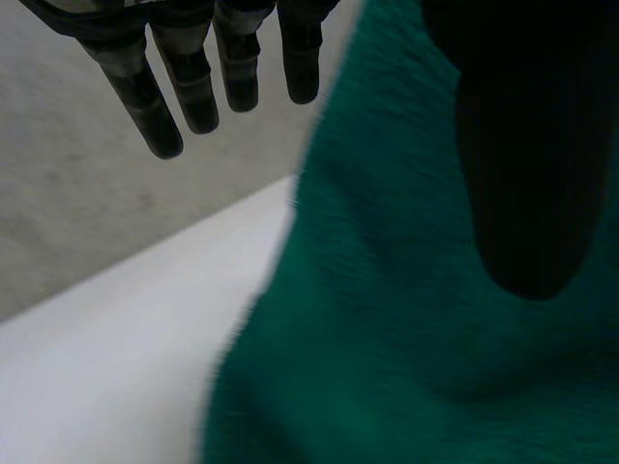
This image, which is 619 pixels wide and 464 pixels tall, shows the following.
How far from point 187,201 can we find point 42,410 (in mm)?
465

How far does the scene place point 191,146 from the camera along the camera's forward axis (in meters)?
0.695

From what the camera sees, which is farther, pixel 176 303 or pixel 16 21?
pixel 16 21

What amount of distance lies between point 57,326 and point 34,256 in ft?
0.506

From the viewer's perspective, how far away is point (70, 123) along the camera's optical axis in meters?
0.538

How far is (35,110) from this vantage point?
1.659 ft

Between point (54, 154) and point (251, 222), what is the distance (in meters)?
0.288

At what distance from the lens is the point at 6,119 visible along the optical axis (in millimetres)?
481

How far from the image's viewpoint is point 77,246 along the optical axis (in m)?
0.545

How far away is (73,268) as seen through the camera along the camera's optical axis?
21.25 inches

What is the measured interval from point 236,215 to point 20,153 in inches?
12.33

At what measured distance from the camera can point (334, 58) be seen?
1.064 metres

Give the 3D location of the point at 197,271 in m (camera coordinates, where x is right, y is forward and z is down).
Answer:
(-0.129, 0.436, 0.041)

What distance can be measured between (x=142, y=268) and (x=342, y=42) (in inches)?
35.37

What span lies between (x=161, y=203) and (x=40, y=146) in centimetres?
18.9

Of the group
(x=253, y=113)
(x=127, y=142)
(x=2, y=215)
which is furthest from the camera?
(x=253, y=113)

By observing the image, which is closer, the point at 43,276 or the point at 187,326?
the point at 187,326

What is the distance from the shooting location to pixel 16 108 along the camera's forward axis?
48.9 cm

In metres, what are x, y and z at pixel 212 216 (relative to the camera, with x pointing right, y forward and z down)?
(-0.187, 0.725, -0.037)

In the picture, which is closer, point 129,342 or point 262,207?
point 129,342

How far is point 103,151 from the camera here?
22.60 inches

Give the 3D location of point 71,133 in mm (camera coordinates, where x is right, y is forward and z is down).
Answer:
(-343, 539, -145)

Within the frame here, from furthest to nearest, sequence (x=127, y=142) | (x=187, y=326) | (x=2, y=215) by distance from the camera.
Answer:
1. (x=127, y=142)
2. (x=2, y=215)
3. (x=187, y=326)
